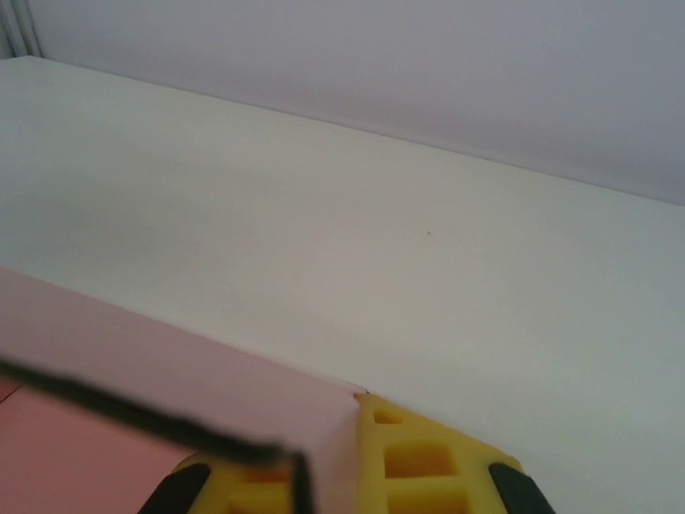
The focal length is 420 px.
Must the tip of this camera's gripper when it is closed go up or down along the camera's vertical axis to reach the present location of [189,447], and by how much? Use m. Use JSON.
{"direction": "down", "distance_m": 0.040}

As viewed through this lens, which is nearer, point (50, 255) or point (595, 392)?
point (595, 392)

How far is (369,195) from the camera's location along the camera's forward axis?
1.140 feet

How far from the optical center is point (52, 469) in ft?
0.50

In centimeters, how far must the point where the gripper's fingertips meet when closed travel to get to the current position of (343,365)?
11.3

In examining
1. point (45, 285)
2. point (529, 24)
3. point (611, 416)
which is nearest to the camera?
point (611, 416)

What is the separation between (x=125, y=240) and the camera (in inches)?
10.48

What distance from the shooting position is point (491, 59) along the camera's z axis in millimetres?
426

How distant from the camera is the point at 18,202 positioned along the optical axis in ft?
0.94

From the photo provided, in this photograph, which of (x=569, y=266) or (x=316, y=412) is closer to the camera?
(x=316, y=412)

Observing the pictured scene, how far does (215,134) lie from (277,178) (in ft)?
0.36

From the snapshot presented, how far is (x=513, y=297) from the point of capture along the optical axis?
262mm

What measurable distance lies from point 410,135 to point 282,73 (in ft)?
0.57

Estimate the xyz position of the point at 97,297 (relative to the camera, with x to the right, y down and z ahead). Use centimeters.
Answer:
(-13.3, 2.2, 22.4)

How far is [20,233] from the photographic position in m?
0.26

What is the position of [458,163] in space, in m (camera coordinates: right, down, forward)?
(0.115, -0.094, 0.420)

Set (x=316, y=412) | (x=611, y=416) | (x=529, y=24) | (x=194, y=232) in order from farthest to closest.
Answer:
(x=529, y=24) > (x=194, y=232) > (x=611, y=416) > (x=316, y=412)

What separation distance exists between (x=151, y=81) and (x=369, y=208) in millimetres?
432

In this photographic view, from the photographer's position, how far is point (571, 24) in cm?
38.7

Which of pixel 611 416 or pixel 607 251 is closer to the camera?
pixel 611 416

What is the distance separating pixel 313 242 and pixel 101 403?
0.15 meters

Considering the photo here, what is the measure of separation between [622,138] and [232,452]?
495 mm

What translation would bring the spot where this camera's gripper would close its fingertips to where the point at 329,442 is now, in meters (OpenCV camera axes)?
(-0.004, -0.004, -0.022)

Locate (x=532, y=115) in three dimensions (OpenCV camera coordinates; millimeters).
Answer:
(200, -151, 443)

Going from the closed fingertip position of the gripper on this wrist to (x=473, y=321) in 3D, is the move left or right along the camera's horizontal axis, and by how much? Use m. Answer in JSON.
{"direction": "right", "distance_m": 0.073}

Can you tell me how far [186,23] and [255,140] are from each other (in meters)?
0.23

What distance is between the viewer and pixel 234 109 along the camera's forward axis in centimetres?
48.1
